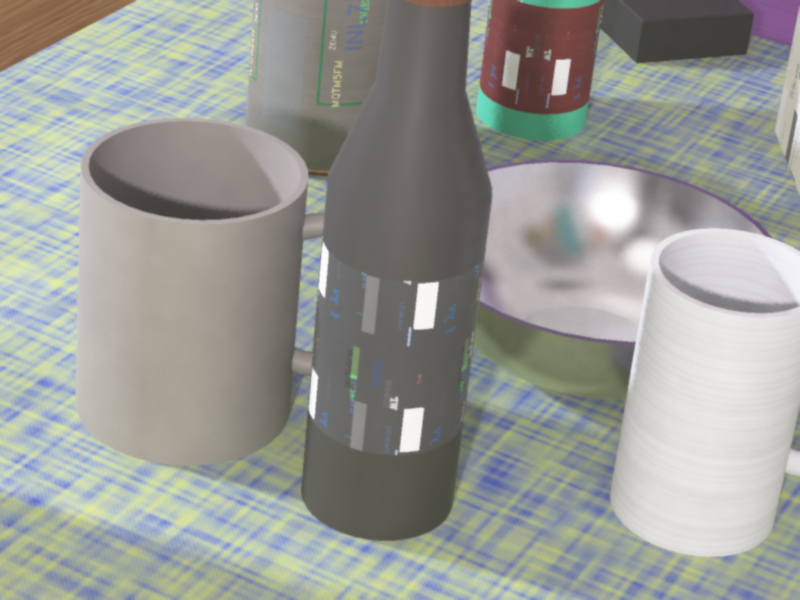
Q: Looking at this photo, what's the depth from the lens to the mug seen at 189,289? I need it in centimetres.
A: about 83.3cm
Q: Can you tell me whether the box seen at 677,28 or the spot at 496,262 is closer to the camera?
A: the spot at 496,262
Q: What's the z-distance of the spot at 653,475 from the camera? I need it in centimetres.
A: about 84.6cm
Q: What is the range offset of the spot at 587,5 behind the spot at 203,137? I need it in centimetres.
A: about 22.5cm
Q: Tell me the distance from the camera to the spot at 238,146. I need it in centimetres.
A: about 89.4cm
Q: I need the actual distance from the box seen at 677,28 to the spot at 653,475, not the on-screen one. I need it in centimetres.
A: about 45.7cm
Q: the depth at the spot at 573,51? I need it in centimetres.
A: about 113.0cm
